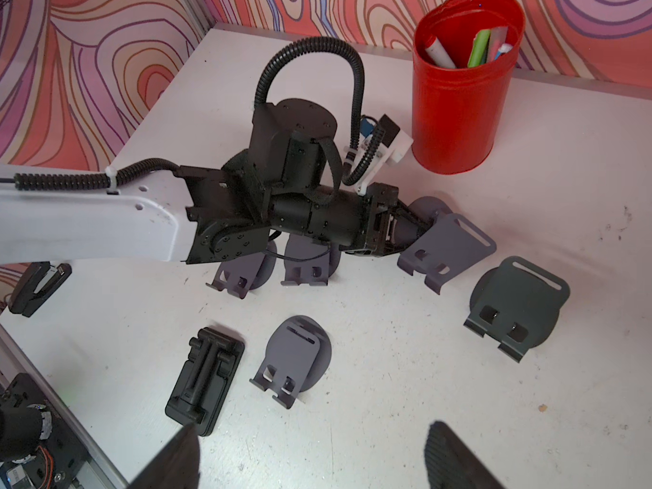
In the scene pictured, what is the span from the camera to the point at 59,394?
1.526 ft

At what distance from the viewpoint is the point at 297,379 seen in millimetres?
373

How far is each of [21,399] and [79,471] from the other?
159mm

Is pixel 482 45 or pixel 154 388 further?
pixel 154 388

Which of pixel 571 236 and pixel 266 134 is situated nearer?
pixel 266 134

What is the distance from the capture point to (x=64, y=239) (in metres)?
0.227

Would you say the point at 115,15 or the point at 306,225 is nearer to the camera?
the point at 306,225

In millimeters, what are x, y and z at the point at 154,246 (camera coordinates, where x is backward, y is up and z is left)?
(-270, -2, 147)

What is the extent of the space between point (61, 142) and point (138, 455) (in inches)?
22.68

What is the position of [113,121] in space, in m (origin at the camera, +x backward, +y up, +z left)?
(-0.696, 0.249, 0.467)

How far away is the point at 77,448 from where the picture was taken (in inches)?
16.32

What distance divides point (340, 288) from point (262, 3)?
592 mm

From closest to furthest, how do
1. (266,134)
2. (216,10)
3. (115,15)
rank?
(266,134) → (115,15) → (216,10)

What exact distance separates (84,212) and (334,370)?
0.292 metres

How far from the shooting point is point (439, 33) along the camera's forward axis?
14.85 inches

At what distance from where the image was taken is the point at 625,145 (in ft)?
1.336

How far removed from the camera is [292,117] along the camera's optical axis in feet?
0.927

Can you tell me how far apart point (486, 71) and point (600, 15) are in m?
0.229

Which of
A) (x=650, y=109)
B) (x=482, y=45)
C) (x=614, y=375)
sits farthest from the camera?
(x=650, y=109)

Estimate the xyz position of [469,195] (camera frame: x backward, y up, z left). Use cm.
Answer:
(-43.1, 5.9, -18.7)

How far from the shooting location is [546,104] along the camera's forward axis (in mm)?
458

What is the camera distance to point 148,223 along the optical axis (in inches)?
9.98

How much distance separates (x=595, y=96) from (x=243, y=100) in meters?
0.551
